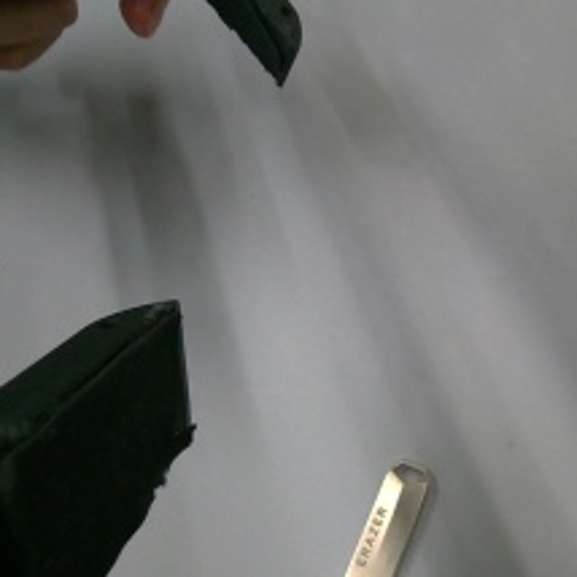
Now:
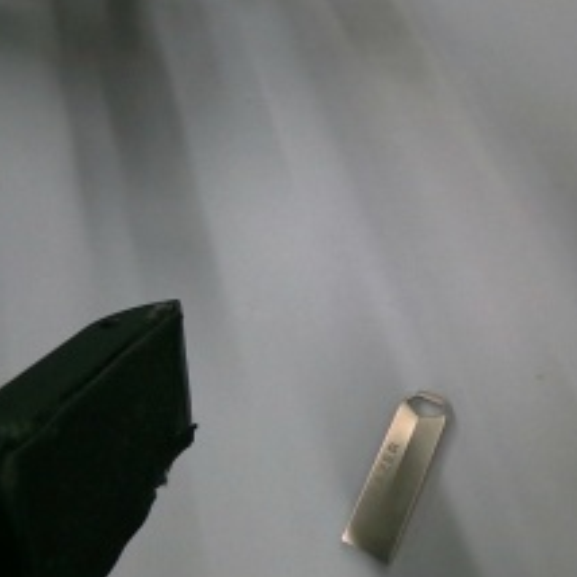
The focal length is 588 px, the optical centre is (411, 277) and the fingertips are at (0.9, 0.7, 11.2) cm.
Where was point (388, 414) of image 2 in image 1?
[377, 480]
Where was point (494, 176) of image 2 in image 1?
[472, 261]
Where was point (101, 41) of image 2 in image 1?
[127, 140]
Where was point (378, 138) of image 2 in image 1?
[372, 228]
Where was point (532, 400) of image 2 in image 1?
[504, 467]
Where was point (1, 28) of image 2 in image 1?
[40, 130]
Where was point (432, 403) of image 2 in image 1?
[415, 470]
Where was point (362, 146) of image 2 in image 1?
[358, 236]
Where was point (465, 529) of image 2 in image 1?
out of view
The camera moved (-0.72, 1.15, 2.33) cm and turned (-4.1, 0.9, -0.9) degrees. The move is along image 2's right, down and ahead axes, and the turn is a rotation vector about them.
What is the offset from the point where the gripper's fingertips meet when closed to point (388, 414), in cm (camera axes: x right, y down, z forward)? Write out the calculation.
Same point in image 1: (377, 480)
Lens distortion: small
Without the rotation = (377, 480) rotated by (4.1, -0.9, 0.9) degrees = (366, 434)
Disparity in x = 366 - 388 = -22 px
Pixels from centre = 366 - 411 = -45 px
Depth = (focal length * move right - pixels from centre * move ahead) / disparity = (588 * (-0.72) - (-45) * 2.33) / (-22) = (-423.36 - (-104.85)) / (-22) = -318.51 / (-22) = 14.5 cm
Right of the camera = (x - centre x) * depth / focal length = (388 - 411) * 14.5 / 588 = -0.6 cm
Down from the camera = (y - centre y) * depth / focal length = (414 - 277) * 14.5 / 588 = 3.4 cm
Offset = (right, down, depth) - fingertips = (-0.6, 3.4, 14.5) - (0.9, 0.7, 11.2) = (-1.5, 2.7, 3.3) cm
Between the fingers? no
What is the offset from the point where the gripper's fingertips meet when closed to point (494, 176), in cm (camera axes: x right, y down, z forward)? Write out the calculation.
Same point in image 1: (472, 261)
Lens distortion: small
Without the rotation = (472, 261) rotated by (4.1, -0.9, 0.9) degrees = (464, 220)
Disparity in y = 220 - 176 = 44 px
Pixels from centre = 220 - 277 = -57 px
Depth = (focal length * move down - pixels from centre * move ahead) / disparity = (588 * 1.15 - (-57) * 2.33) / 44 = (676.2 - (-132.81)) / 44 = 809.01 / 44 = 18.4 cm
Right of the camera = (x - centre x) * depth / focal length = (494 - 411) * 18.4 / 588 = 2.6 cm
Down from the camera = (y - centre y) * depth / focal length = (176 - 277) * 18.4 / 588 = -3.2 cm
Offset = (right, down, depth) - fingertips = (2.6, -3.2, 18.4) - (0.9, 0.7, 11.2) = (1.7, -3.9, 7.2) cm
Between the fingers? no
